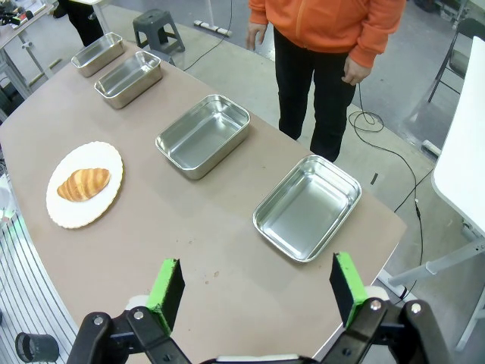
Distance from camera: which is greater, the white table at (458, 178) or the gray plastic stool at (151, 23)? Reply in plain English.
It would be the gray plastic stool.
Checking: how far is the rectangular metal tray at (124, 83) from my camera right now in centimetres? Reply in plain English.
Maybe 72.1 cm.
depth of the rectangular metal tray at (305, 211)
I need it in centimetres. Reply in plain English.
50.6 cm from the camera.
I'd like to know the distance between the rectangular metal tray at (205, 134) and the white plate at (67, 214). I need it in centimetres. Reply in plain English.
They're about 36.9 cm apart.
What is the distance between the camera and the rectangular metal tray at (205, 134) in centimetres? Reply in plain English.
Somewhere near 60.5 cm.
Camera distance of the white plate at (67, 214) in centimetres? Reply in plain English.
52.5 cm.
